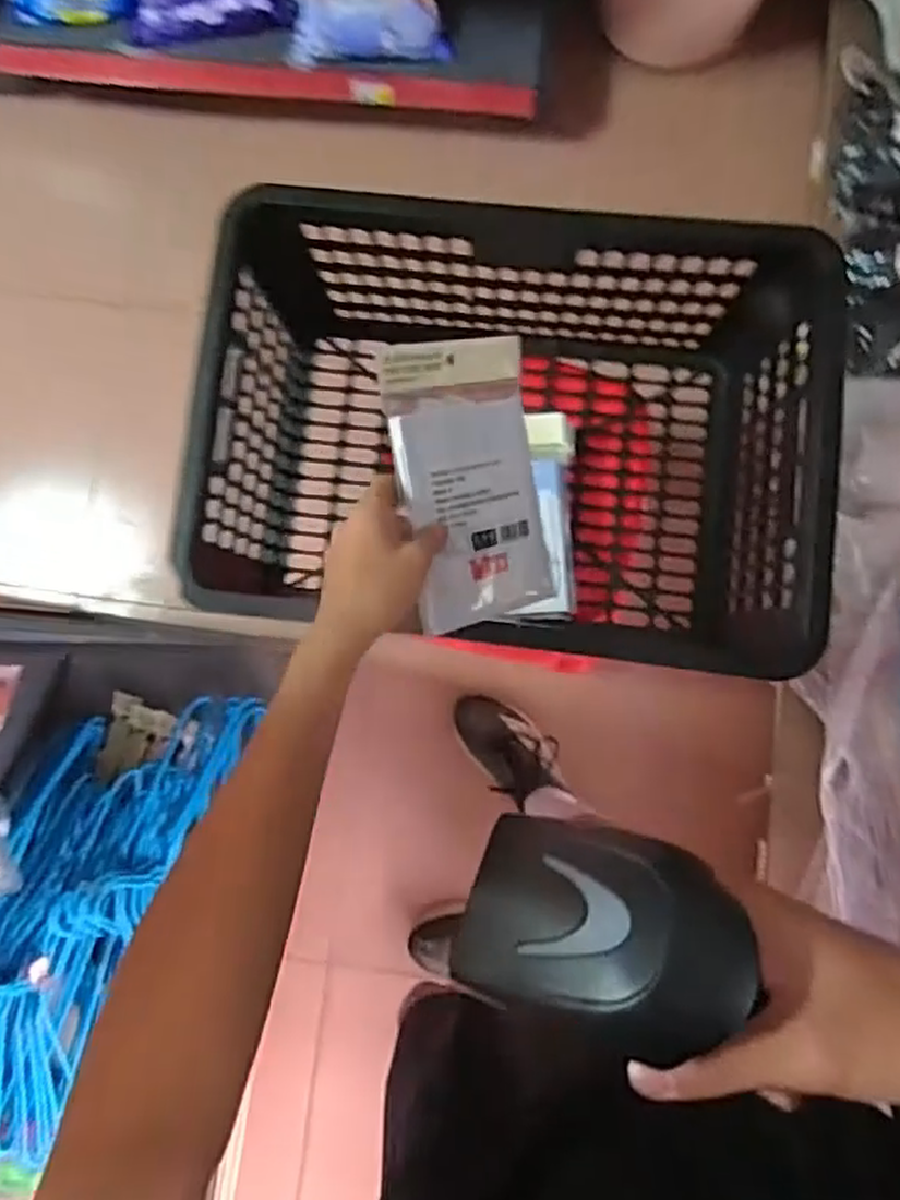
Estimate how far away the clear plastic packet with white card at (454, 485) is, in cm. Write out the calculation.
Edge pixels: (446, 341), (484, 622)
Real size ≈ 20.4 cm
Apparent size = √((484 − 446)² + (622 − 341)²) = 284 px
Focal length ≈ 840 px
Depth = focal length × real size / apparent size = 840 × 20.4 / 284 = 60.3 cm
